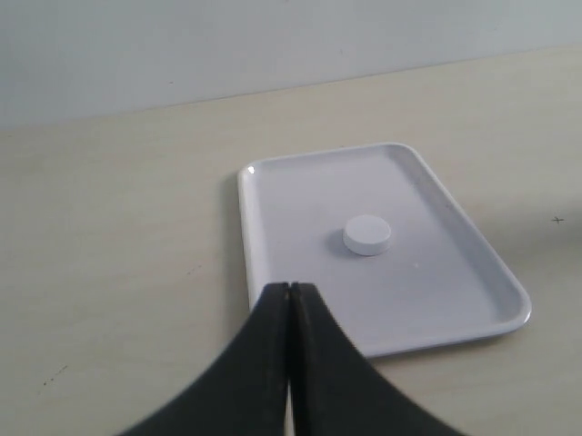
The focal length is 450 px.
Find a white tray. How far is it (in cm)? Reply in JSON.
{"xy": [439, 290], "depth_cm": 34.0}
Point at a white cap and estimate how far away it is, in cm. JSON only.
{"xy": [366, 232], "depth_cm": 38.1}
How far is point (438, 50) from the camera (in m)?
0.704
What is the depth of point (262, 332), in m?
0.089
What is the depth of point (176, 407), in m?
0.064
